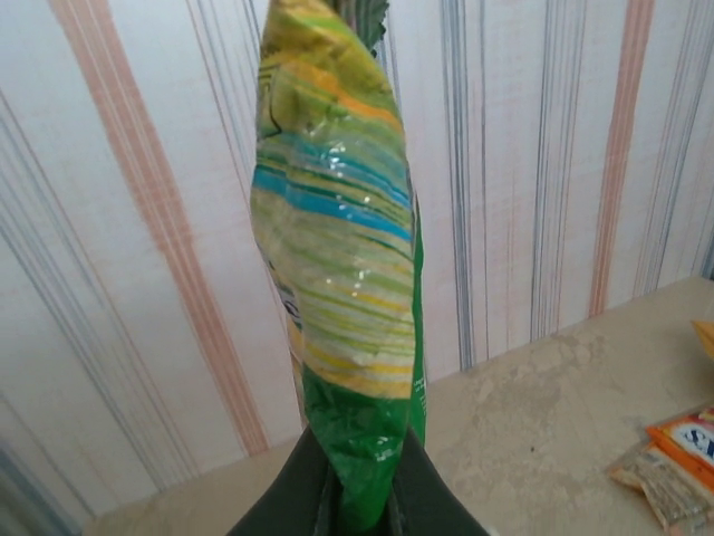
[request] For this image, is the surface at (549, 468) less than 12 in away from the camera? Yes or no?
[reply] No.
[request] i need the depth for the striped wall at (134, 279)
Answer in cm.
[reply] 47.2 cm.
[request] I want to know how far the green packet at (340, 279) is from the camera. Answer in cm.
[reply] 6.4 cm.
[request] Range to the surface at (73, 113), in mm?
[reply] 390 mm.
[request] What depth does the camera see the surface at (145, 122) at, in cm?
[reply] 41.3 cm.
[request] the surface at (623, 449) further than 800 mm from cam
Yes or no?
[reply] No.
